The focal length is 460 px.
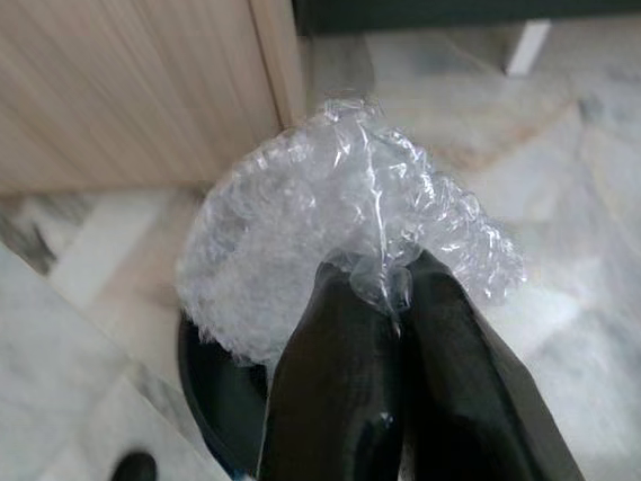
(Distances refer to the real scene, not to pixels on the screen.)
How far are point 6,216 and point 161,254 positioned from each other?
333mm

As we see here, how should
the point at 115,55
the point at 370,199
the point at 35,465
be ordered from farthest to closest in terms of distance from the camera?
the point at 35,465 > the point at 115,55 > the point at 370,199

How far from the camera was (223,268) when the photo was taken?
144mm

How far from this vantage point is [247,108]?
542mm

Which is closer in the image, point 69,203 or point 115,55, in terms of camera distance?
point 115,55

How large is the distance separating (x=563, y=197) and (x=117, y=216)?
788 millimetres

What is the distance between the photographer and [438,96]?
0.856 m

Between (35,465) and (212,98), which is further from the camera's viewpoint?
(35,465)

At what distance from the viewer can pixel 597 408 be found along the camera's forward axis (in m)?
0.655

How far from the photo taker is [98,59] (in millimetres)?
463

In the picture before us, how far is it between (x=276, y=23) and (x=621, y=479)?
71.3cm

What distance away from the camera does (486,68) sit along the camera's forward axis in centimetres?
87.0

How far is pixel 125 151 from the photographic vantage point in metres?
0.629

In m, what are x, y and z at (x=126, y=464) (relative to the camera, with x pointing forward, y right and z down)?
(0.654, -0.281, 0.325)

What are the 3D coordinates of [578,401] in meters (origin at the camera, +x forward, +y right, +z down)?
(0.660, 0.367, 0.229)

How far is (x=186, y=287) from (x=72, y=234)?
770mm

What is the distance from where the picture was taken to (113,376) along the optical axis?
0.715 m

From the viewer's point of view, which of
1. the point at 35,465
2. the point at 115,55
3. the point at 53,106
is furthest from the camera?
the point at 35,465

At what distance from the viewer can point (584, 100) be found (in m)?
0.839

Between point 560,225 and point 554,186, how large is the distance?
0.243ft

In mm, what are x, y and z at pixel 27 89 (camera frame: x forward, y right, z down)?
(504, -336, -173)

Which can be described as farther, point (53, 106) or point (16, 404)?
point (16, 404)

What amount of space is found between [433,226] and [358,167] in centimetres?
2.5
